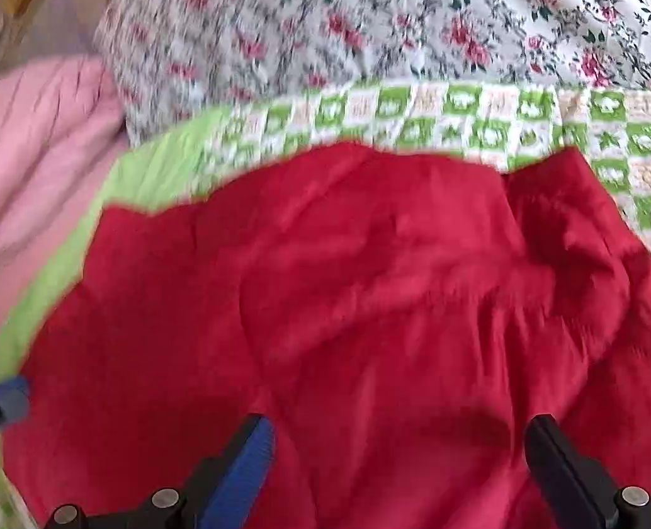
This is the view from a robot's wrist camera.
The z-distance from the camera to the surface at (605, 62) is 29.6 cm.
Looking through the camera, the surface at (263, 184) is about 24.2 cm away.
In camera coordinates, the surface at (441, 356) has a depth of 13.4 cm.
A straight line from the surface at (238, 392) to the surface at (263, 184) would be 13.8 cm long.
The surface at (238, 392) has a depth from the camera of 14.9 cm.
